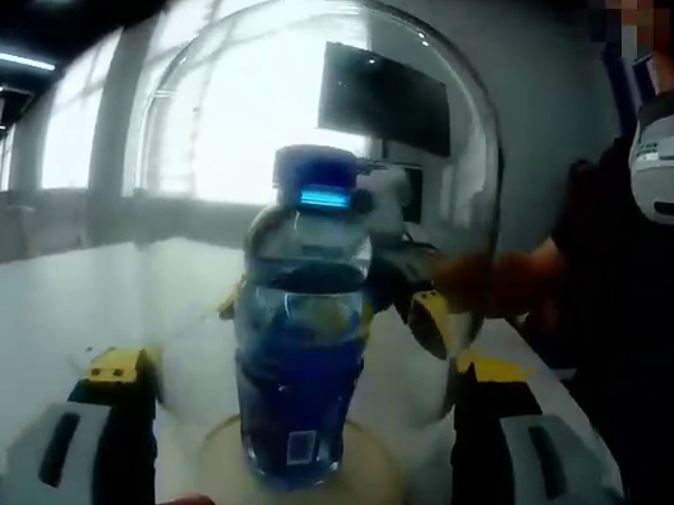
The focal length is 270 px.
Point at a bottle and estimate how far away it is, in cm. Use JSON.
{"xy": [300, 329], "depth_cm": 10.1}
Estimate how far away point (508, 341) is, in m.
0.37
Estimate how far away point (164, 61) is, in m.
1.47
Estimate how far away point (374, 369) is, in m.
0.32
